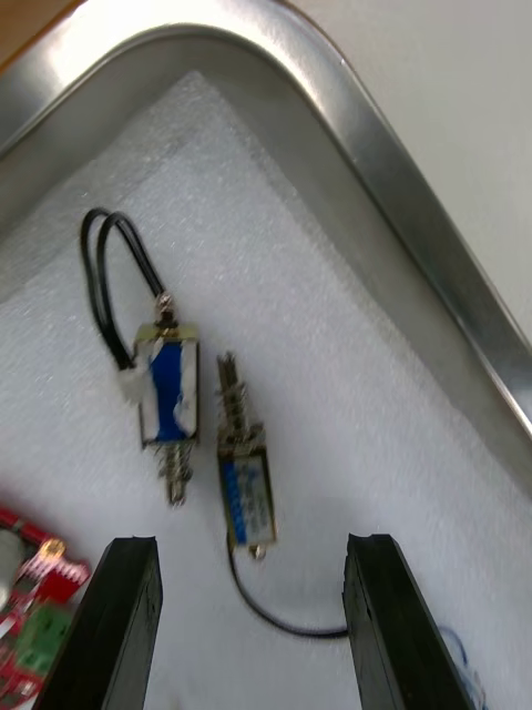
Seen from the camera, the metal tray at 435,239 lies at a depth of 9.4 centimetres.
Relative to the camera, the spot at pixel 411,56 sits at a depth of 11.5 centimetres.
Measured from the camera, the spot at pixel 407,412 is 13.2 centimetres away.
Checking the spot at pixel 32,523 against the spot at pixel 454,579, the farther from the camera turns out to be the spot at pixel 454,579.
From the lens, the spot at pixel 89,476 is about 12.6 centimetres away.
